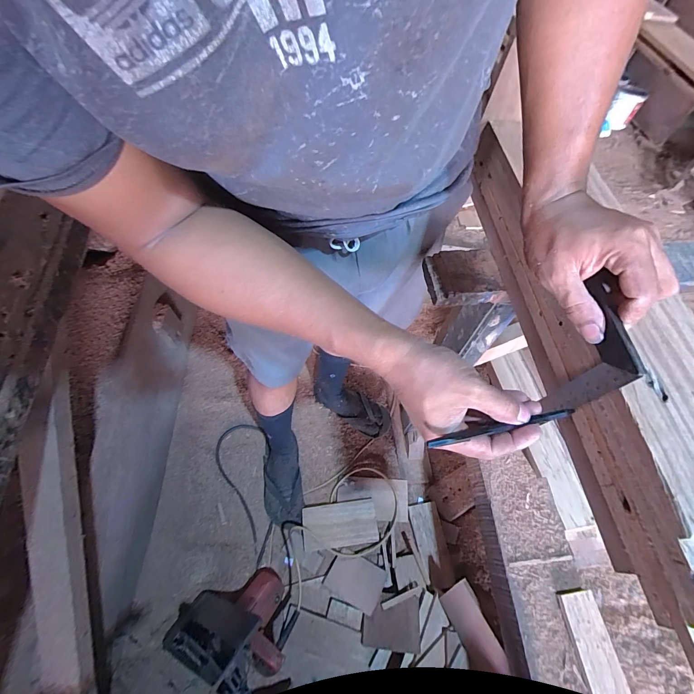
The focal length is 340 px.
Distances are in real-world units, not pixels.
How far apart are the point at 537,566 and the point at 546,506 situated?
11.7 centimetres

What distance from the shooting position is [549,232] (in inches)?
11.71

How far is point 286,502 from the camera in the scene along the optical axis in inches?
37.21

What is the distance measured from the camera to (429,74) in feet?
0.660

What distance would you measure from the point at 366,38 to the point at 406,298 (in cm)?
47.8

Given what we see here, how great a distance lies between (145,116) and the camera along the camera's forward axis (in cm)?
18.4

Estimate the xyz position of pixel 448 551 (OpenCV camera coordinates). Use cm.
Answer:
(27.6, 55.6, 92.8)

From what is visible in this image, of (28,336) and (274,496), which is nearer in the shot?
(28,336)

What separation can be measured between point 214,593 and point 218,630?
0.105 metres

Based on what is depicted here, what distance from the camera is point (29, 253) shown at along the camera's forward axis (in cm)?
39.6

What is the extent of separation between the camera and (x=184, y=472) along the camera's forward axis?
95.8 cm

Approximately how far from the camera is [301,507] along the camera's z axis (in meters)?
0.963

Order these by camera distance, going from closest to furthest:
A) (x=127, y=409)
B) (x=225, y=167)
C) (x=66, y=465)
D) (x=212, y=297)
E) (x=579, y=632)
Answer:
(x=225, y=167) < (x=212, y=297) < (x=66, y=465) < (x=579, y=632) < (x=127, y=409)

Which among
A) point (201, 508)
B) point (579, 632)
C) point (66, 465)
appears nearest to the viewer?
point (66, 465)

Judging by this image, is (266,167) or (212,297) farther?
(212,297)

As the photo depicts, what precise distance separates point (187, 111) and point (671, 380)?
408mm

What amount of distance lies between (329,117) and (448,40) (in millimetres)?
75

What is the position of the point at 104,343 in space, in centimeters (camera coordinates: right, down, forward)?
(-53.2, -0.7, 74.8)

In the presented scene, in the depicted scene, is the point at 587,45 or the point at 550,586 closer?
the point at 587,45

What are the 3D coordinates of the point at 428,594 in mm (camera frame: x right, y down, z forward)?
(198, 602, 832)

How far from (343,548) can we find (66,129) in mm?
989

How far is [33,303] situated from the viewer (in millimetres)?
392

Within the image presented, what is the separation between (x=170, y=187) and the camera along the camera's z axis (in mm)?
273
